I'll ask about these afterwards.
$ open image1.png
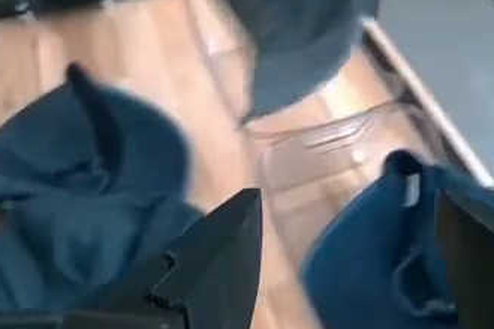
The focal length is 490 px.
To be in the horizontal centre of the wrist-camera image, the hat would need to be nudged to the left.
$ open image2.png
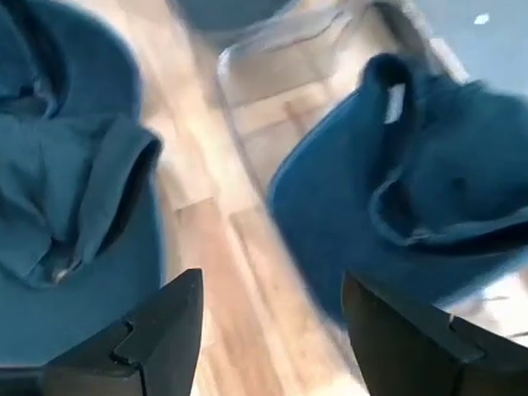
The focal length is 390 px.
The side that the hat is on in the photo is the right.
